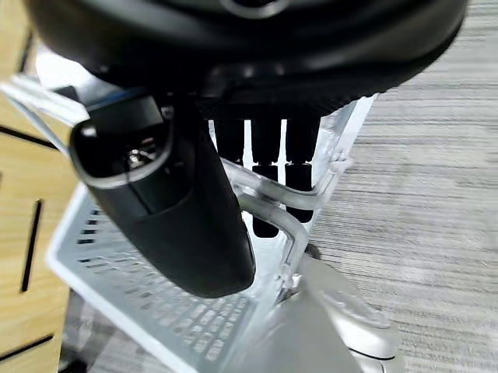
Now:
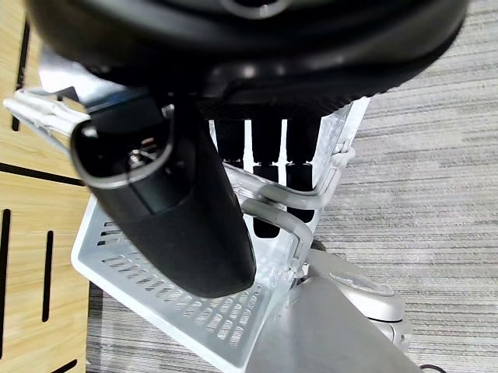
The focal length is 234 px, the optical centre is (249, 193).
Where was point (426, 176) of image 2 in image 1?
[438, 192]
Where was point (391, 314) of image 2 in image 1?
[383, 350]
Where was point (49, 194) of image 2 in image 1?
[40, 162]
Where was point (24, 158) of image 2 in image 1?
[16, 120]
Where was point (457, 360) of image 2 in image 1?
out of view
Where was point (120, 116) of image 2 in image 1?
on the gripper
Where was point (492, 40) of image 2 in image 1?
out of view
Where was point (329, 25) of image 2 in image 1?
on the gripper
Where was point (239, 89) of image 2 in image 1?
on the gripper
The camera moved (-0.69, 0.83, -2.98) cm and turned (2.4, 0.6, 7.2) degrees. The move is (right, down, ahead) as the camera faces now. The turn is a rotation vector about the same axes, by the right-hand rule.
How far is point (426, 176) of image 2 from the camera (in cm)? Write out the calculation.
Match in image 1: (438, 192)
Lens distortion: small
With the camera's turn undone = (438, 192) rotated by (-2.4, -0.6, -7.2) degrees = (433, 178)
Shift in x = 433 - 426 = 7 px, too small to triangulate
Estimated depth ≈ 53.7 cm
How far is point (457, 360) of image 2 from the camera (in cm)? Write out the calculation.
Match in image 1: out of view, so can't triangulate
Estimated depth ≈ 47.5 cm
